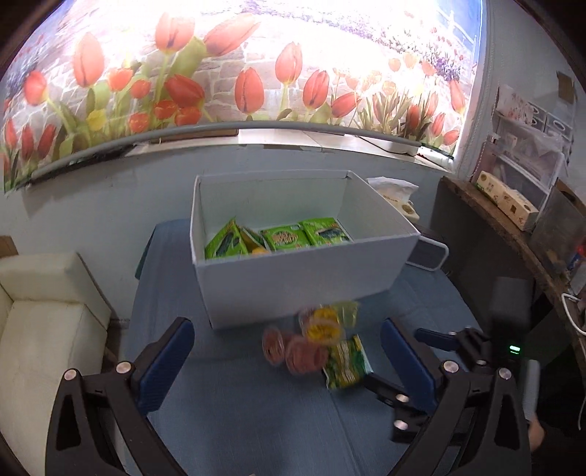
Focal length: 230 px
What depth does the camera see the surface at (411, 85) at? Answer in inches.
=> Depth: 16.3 inches.
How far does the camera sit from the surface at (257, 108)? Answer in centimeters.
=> Roughly 39.1 centimeters.
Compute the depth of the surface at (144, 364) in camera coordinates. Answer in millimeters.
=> The surface at (144, 364) sits about 65 millimeters away.
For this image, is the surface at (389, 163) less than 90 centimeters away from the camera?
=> yes
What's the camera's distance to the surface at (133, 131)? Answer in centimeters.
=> Depth: 32.4 centimeters.
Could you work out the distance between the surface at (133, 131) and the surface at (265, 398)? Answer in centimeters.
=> Somewhere around 51.1 centimeters.
